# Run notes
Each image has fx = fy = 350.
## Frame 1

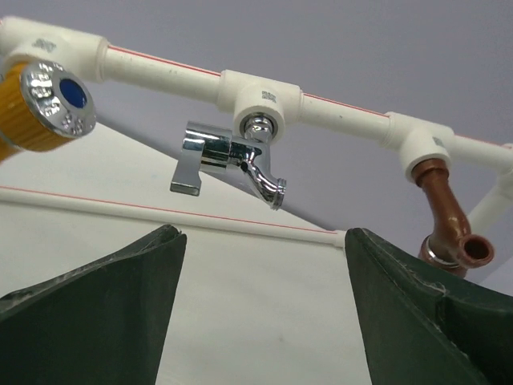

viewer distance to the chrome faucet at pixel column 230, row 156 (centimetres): 21
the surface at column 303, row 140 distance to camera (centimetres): 64
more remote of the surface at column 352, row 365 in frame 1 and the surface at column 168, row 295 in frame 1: surface at column 352, row 365 in frame 1
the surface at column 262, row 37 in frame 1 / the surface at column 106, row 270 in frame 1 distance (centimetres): 54
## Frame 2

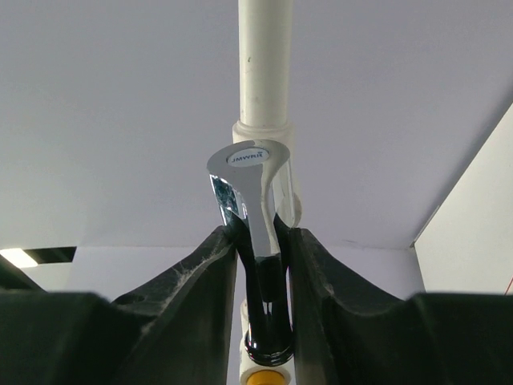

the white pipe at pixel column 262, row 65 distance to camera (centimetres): 17
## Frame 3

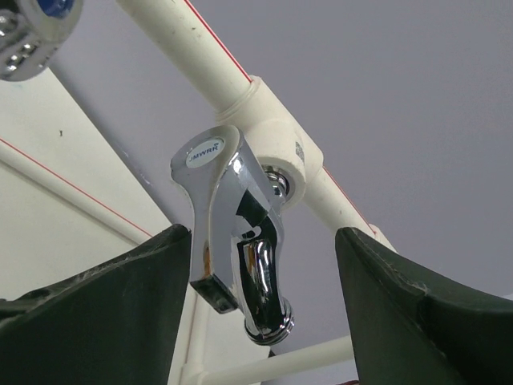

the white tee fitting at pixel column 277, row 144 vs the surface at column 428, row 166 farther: surface at column 428, row 166
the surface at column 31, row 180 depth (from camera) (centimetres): 48
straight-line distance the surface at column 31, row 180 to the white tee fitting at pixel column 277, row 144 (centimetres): 44
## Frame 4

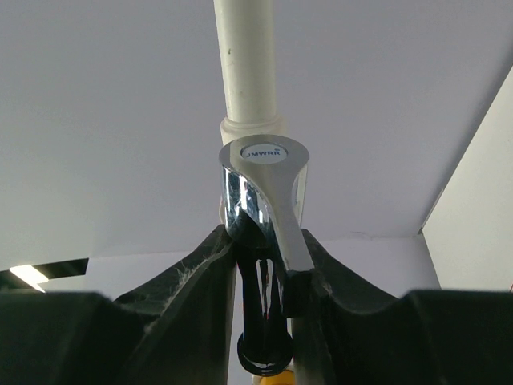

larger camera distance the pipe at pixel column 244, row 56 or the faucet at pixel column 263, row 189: pipe
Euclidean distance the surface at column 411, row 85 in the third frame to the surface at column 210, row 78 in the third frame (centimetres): 38
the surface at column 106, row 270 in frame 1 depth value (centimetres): 9
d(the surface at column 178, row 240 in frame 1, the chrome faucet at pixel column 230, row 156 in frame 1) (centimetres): 8
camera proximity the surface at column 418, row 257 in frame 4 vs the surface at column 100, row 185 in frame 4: surface at column 100, row 185 in frame 4
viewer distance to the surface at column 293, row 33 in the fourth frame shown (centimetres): 49
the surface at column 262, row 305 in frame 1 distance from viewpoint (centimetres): 57
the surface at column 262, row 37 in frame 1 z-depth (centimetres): 56
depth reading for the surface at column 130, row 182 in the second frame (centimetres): 74
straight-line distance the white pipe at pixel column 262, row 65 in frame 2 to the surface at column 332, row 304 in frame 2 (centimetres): 14
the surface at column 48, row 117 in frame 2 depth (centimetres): 60
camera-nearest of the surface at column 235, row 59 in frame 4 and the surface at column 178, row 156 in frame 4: surface at column 235, row 59 in frame 4
